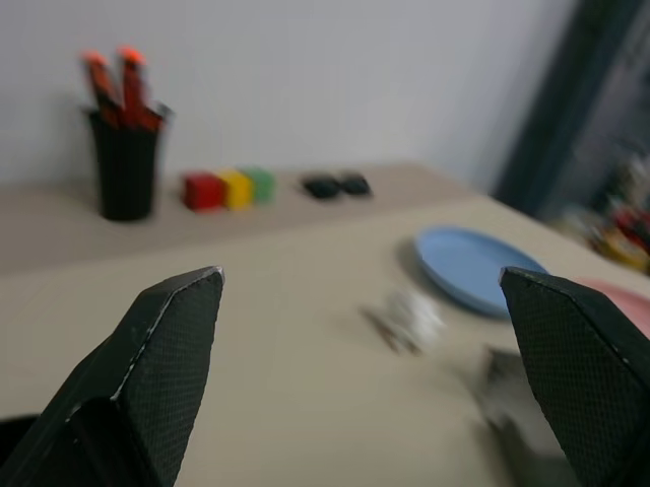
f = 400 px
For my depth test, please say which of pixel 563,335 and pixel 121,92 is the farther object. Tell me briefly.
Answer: I'd go with pixel 121,92.
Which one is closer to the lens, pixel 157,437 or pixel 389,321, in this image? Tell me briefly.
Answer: Pixel 157,437, it seems.
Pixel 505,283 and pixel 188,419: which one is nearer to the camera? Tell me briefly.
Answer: Pixel 188,419 is closest.
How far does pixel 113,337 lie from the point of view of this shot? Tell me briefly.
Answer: Somewhere near 7 centimeters.
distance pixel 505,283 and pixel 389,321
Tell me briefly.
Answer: About 30 centimeters apart.
